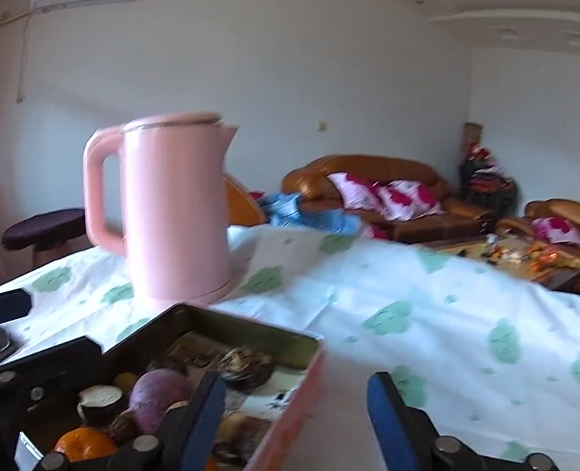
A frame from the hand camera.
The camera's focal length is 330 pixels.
From the viewpoint of this photo, point (347, 154) is three hundred fifteen centimetres away.
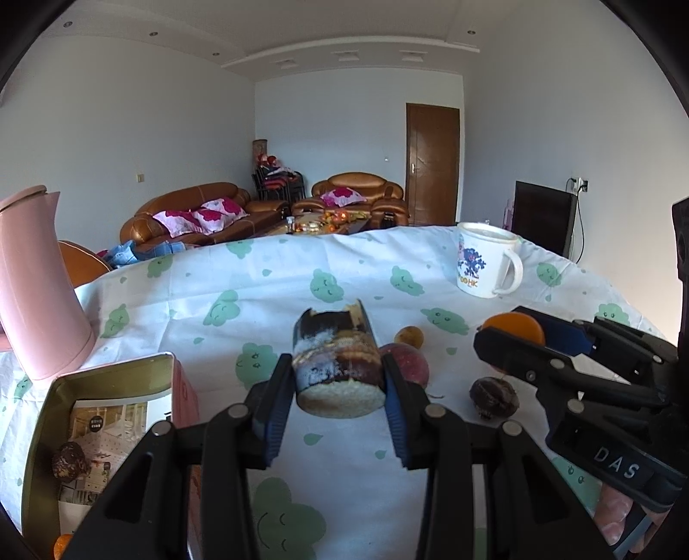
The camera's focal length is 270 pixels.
From the viewpoint of this photo, point (154, 208) is two hundred five centimetres away.
